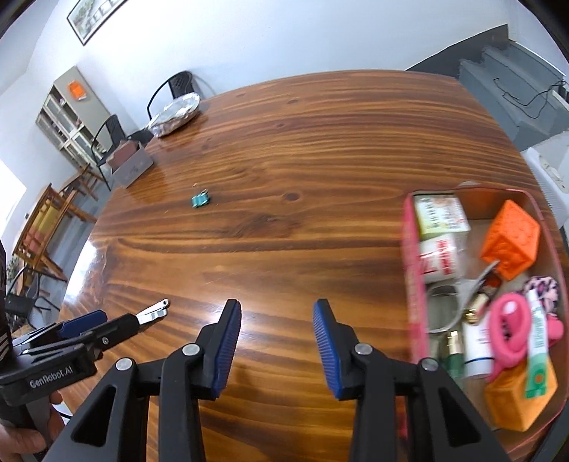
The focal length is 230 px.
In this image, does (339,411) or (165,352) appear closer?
(339,411)

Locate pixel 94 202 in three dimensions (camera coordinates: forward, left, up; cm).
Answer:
(223.5, 245.1, 42.2)

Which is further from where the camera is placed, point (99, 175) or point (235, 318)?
point (99, 175)

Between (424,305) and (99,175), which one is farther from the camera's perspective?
(99,175)

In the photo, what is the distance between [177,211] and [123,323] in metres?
0.26

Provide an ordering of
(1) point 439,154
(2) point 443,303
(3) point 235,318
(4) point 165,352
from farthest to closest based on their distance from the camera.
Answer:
(1) point 439,154, (4) point 165,352, (2) point 443,303, (3) point 235,318

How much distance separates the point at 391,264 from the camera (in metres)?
0.22

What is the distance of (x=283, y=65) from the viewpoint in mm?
1498

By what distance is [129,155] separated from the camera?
1.511 ft

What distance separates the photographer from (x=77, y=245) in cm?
179.9

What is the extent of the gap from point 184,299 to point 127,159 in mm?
428

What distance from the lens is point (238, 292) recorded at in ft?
0.81

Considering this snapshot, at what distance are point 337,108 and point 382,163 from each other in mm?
192

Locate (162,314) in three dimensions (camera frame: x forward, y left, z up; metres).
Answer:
(0.249, 0.155, -0.105)

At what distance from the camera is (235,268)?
10.41 inches

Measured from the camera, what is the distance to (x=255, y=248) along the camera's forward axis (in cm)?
27.3

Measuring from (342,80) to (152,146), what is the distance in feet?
1.89

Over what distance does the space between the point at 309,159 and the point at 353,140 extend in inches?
3.24

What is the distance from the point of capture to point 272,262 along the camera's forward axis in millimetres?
255

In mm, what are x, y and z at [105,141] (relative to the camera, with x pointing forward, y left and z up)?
(2220, 2345, 1251)

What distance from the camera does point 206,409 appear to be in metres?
0.17

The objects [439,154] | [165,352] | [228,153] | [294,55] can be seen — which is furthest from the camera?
[294,55]

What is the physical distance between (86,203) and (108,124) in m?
1.22
